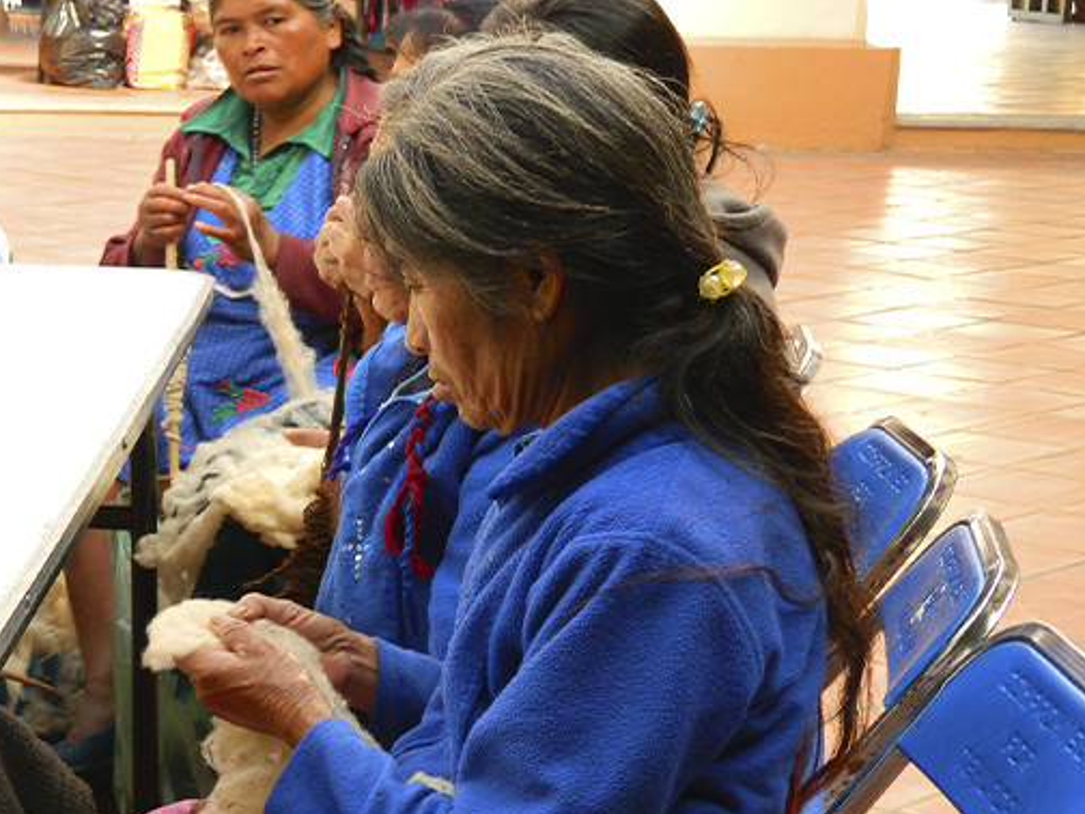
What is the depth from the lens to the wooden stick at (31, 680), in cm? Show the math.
Opposite edges: (0, 673), (56, 690)
True size across the line of sight ≈ 9.4 cm
Apparent size = √((56 − 0)² + (690 − 673)²) = 59 px
Focal length ≈ 1480 px
Depth = focal length × true size / apparent size = 1480 × 9.4 / 59 = 235.8 cm
